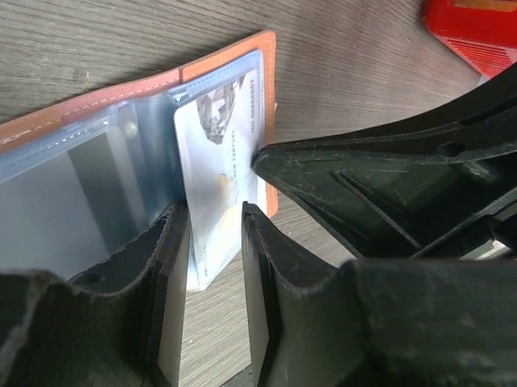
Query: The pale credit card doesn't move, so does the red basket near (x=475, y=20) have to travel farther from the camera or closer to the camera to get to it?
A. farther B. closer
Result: B
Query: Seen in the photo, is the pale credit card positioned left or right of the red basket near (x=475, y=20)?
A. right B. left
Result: B
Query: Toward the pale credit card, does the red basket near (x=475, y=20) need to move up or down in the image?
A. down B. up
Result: A
